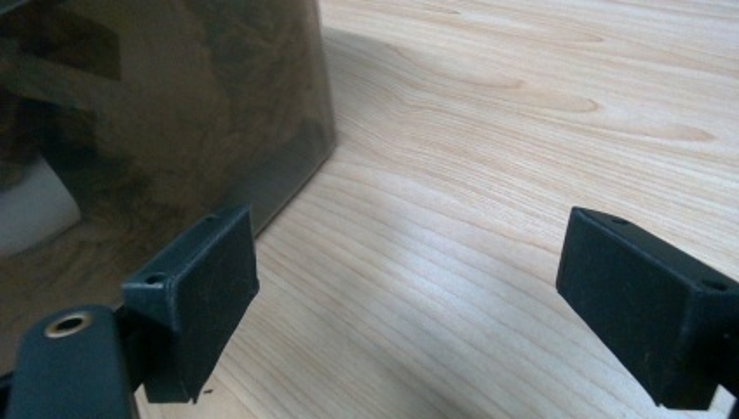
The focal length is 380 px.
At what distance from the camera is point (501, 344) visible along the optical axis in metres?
0.137

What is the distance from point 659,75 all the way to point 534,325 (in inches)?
6.64

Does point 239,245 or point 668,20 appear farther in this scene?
point 668,20

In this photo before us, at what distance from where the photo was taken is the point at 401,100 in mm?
226

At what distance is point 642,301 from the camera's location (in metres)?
0.071

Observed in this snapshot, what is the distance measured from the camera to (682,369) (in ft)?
0.211

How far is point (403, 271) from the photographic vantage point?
0.524 ft

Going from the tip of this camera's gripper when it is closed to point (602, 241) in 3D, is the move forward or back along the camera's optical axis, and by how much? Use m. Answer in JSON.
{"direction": "back", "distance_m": 0.031}

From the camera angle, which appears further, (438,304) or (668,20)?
(668,20)

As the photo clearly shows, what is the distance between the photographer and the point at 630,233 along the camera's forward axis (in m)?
0.079

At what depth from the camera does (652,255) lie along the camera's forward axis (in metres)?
0.070

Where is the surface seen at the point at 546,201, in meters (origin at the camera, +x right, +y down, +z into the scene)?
(0.080, -0.003, 0.170)

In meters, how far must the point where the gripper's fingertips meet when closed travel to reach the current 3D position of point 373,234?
0.061

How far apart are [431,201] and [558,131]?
0.257 ft

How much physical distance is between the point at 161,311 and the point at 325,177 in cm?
13.9

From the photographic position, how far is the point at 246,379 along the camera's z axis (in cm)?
14.2

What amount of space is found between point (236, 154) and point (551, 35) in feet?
0.709

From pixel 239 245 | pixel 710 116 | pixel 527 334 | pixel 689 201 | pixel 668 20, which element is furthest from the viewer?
pixel 668 20

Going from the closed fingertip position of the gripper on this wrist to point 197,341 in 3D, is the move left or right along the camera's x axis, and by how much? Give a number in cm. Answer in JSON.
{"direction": "left", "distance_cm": 4.1}

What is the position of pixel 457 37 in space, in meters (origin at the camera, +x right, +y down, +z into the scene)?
(0.061, -0.117, 0.258)

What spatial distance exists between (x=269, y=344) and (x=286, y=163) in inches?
3.20

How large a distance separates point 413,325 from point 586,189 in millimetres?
100

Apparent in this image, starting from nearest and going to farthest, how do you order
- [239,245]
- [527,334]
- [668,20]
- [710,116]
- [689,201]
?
[239,245] → [527,334] → [689,201] → [710,116] → [668,20]

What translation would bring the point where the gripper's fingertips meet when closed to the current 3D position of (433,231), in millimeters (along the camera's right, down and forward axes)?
(20, 3, 57)

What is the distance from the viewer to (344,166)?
200 millimetres

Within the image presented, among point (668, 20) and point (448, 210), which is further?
point (668, 20)

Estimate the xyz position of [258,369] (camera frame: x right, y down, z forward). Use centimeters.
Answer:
(-4.2, 6.1, 14.4)
